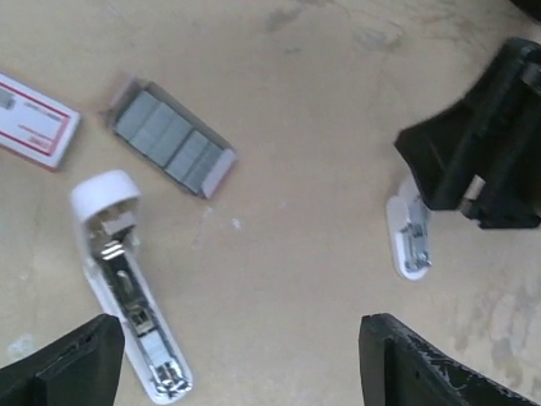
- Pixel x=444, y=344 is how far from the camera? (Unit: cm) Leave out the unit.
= 43.5
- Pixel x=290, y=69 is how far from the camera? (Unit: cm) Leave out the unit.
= 40.2
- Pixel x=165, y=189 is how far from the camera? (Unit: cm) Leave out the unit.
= 35.4
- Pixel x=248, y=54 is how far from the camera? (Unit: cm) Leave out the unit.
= 38.9
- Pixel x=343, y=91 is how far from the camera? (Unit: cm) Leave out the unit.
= 41.9
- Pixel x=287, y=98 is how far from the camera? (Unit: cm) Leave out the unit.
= 39.8
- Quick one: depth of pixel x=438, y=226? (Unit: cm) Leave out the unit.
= 44.3
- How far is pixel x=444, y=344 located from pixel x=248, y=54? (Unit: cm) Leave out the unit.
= 27.1
